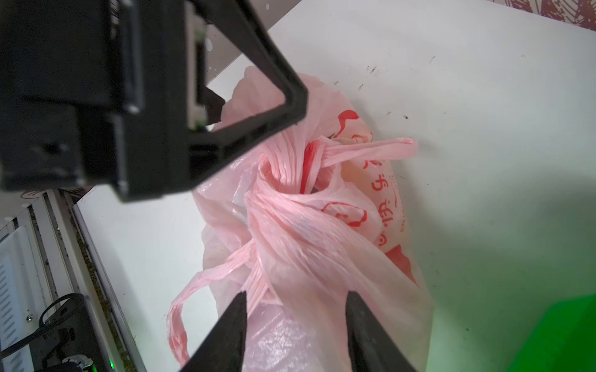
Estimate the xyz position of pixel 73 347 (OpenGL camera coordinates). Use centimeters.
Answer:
(-27.7, -19.1, -25.9)

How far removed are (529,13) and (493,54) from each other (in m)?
0.100

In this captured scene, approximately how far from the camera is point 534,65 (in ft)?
0.954

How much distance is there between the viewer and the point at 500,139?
0.263m

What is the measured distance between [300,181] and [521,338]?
0.254 meters

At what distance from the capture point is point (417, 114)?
29.8cm

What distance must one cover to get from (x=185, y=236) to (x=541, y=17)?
61.5cm

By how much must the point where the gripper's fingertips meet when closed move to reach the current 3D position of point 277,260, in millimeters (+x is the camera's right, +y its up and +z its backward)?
(-11, 11, -21)

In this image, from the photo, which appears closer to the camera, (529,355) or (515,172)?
(529,355)

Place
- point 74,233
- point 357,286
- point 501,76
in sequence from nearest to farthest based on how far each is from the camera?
1. point 357,286
2. point 501,76
3. point 74,233

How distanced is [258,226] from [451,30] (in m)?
0.435

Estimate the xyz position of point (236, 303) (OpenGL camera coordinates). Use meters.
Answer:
(-0.024, -0.045, -0.083)

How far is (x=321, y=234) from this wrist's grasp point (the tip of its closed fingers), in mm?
36

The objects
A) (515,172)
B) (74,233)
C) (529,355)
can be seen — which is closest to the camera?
(529,355)

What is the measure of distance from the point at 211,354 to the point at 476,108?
0.379 meters

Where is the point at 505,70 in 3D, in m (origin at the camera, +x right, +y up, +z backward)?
(0.298, 0.150, -0.296)

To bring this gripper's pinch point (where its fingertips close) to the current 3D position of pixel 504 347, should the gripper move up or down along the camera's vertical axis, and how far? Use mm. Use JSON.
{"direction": "down", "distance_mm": 92}

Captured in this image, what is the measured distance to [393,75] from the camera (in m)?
0.330

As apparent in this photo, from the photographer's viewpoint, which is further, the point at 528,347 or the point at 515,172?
the point at 515,172

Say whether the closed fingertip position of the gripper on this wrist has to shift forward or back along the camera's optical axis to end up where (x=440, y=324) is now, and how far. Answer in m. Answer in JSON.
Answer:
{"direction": "forward", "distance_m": 0.114}

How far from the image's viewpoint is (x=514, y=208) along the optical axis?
23.4 centimetres

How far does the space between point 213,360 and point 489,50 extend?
1.530 feet

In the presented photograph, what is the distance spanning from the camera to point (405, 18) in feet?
1.208

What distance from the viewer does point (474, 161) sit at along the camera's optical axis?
260 millimetres

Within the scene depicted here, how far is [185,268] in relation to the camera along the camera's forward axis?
11.03 inches

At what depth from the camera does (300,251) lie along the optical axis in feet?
0.379

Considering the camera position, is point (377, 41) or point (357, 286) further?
point (377, 41)
